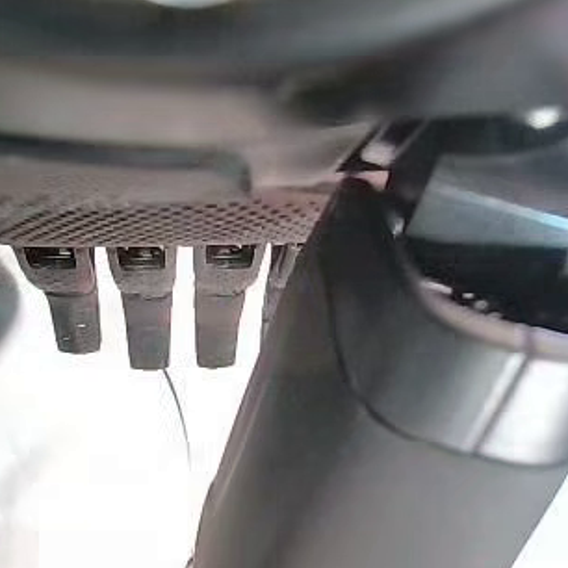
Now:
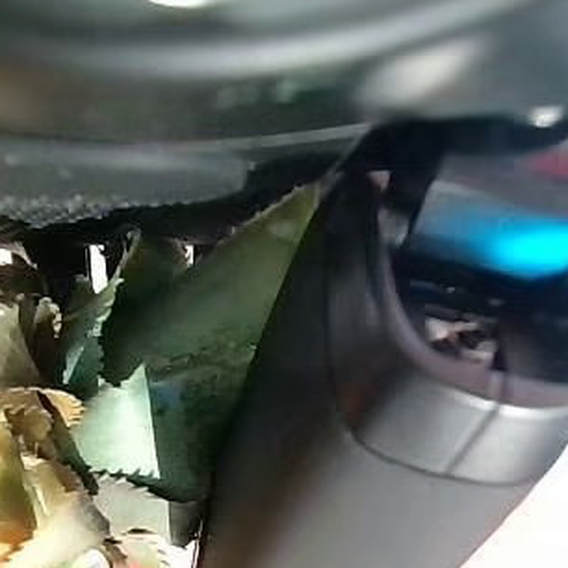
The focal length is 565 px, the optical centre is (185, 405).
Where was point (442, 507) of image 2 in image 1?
on the gripper
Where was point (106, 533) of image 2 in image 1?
out of view
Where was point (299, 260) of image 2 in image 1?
on the gripper
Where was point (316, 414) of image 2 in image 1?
on the gripper
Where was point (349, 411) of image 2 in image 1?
on the gripper
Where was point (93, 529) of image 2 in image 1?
out of view
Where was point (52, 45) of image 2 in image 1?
on the gripper
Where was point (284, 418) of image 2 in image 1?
on the gripper
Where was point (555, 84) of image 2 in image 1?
on the gripper
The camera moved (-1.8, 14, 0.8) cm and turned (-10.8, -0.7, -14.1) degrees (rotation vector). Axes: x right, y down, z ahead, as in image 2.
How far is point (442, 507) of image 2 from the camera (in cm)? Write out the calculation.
In image 1: it moves with the camera, so can't triangulate
Estimated depth ~ 6.0 cm
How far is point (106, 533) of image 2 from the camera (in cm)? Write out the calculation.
In image 1: out of view, so can't triangulate
Estimated depth ~ 8.8 cm
